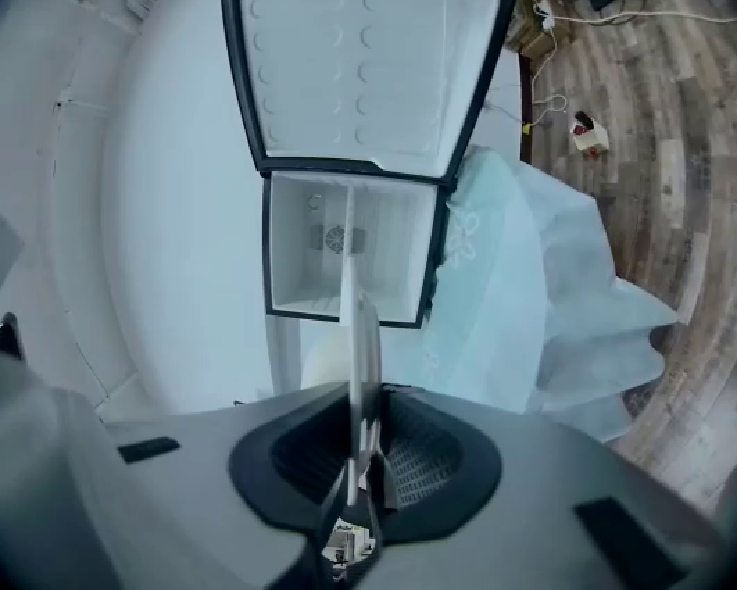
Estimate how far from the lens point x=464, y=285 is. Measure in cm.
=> 40.2 cm.
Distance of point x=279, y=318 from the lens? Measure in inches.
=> 48.8 in.
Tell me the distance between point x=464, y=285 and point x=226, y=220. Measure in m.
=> 1.095 m.
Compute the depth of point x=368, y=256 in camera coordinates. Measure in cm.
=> 71.8 cm.
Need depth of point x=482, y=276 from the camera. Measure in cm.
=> 33.8 cm.
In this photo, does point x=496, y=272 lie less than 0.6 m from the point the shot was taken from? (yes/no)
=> Yes.
